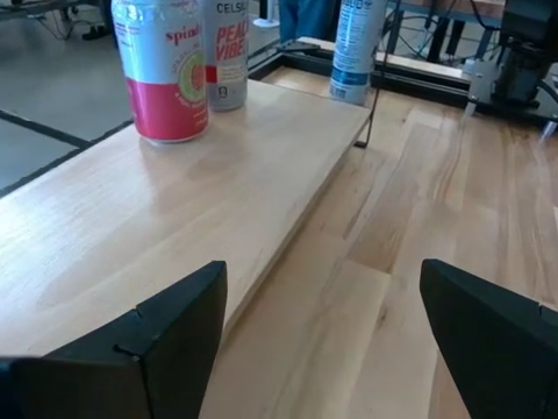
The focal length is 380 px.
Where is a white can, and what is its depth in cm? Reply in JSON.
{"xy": [349, 92], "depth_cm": 52.5}
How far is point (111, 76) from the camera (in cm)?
270.4
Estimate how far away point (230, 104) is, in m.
0.389
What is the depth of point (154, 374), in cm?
6.2
